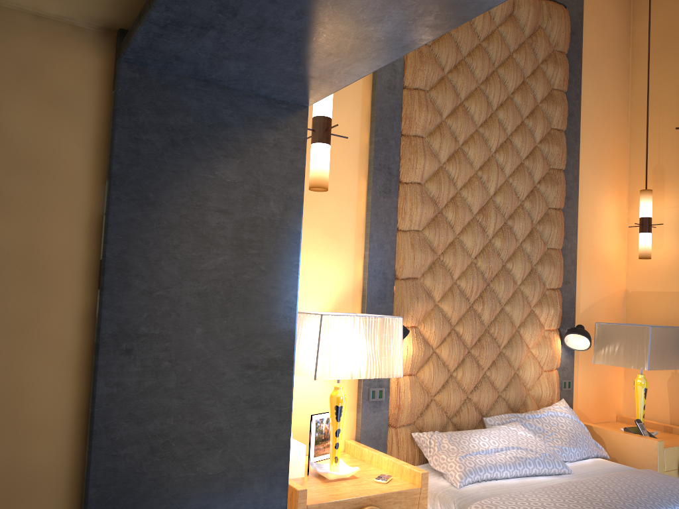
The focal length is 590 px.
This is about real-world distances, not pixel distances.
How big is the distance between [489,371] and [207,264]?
8.81ft

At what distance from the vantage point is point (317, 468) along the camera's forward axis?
2878mm

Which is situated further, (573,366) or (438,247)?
(573,366)

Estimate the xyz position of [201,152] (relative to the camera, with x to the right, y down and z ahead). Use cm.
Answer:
(-40, -33, 169)

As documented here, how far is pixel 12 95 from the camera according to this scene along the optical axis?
58.4 inches

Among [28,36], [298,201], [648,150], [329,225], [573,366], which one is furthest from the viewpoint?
[648,150]

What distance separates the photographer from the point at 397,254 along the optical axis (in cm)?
354

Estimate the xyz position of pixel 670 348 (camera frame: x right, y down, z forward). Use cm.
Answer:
(227, 56, 404)

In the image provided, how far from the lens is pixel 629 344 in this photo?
13.2 ft

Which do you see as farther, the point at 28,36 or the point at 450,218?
the point at 450,218

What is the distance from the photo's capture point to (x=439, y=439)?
11.3 feet

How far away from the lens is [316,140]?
100 inches

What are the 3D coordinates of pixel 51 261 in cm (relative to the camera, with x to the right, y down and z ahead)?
(-75, -1, 152)

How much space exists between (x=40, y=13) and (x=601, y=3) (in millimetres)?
4581

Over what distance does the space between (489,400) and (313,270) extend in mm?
1525

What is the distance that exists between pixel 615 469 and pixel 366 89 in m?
2.80

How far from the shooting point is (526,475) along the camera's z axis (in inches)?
131

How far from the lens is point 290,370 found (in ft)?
6.00

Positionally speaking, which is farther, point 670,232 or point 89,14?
point 670,232

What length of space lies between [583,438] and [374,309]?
66.7 inches

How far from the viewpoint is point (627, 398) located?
15.6 feet

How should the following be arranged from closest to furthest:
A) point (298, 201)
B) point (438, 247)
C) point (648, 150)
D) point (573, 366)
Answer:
point (298, 201)
point (438, 247)
point (573, 366)
point (648, 150)

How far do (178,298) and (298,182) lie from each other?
1.71ft
